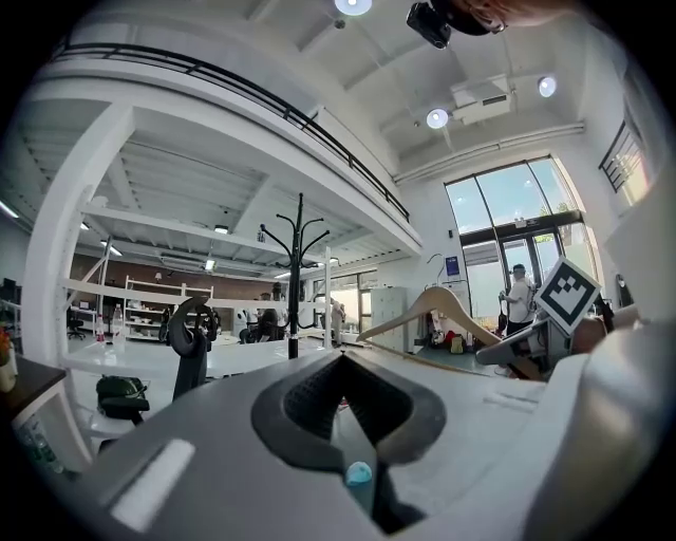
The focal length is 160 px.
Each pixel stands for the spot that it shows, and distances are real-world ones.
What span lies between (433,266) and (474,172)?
2849mm

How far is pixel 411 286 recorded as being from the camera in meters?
3.824

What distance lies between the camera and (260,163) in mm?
1157

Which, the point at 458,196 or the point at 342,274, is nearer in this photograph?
the point at 458,196

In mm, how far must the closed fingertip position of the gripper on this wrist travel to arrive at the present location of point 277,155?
1550

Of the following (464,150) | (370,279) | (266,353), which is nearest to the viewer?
(266,353)

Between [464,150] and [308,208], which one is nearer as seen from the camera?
[308,208]

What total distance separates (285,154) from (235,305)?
130.5cm

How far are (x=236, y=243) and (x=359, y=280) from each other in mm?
4482

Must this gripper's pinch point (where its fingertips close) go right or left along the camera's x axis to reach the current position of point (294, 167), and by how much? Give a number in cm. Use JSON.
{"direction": "left", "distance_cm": 41.7}

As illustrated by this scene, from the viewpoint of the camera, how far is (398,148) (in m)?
3.800

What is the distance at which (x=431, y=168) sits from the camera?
3.357 meters

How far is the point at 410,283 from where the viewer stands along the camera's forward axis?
12.645 feet

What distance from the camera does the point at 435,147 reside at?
3.414m

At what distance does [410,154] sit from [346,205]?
387.9 cm

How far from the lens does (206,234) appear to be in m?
0.806

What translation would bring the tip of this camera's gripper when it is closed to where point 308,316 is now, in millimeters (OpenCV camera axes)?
(-1084, 1603, 5304)

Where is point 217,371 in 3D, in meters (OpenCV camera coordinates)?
(-0.709, 0.592, 0.694)

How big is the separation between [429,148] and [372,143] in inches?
71.05

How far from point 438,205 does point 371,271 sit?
2705mm

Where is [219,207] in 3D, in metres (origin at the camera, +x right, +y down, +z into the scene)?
(-1.842, -0.947, 2.011)

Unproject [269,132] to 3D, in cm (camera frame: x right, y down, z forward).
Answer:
(-62.0, -121.8, 109.2)

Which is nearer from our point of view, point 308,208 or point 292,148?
point 292,148

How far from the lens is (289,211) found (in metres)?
2.375

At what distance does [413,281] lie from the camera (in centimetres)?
380.3

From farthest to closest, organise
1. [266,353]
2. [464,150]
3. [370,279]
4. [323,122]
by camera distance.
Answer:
[370,279]
[464,150]
[323,122]
[266,353]

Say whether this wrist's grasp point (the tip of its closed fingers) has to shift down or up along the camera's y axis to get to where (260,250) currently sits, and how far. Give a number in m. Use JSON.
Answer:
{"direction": "up", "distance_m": 0.198}
